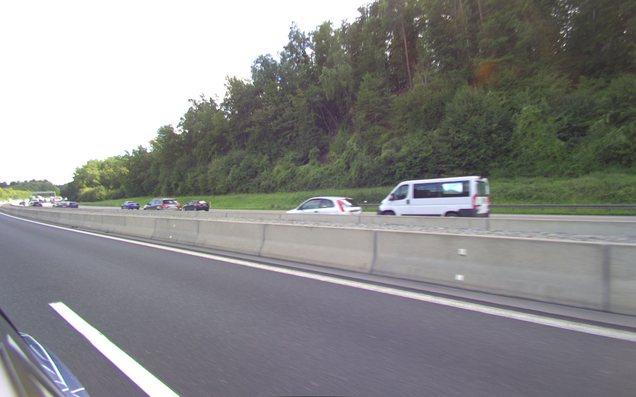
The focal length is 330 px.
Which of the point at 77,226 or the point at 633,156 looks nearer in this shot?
the point at 77,226

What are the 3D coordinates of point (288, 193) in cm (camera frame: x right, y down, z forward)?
(-457, -71, 6212)

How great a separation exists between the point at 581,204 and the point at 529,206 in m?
16.8

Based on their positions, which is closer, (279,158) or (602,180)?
(602,180)

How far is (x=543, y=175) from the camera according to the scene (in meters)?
37.0

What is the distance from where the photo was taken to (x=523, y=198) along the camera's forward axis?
12.3m

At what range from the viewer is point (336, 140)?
63254 millimetres

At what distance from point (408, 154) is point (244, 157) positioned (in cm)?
4149

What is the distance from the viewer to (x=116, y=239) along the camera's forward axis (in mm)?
13712

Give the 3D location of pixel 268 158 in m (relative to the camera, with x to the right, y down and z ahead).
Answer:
(-9.55, -8.14, 70.45)

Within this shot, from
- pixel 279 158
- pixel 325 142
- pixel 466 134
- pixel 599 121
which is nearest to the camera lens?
pixel 599 121

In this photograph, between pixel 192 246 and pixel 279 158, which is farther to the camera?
pixel 279 158

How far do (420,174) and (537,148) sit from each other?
1392cm

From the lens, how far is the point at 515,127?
39.9 metres

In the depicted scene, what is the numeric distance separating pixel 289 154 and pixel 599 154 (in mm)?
48341

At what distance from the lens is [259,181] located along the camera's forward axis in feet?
222

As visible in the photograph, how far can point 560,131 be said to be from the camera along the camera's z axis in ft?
126

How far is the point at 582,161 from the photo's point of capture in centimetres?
3475

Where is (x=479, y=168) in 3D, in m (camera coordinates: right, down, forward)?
(20.65, -3.43, 40.95)

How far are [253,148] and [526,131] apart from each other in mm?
56106

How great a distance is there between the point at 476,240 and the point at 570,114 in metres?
43.1

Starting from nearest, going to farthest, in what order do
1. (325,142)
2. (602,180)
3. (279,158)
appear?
(602,180) → (325,142) → (279,158)

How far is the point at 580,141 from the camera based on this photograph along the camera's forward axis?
1428 inches
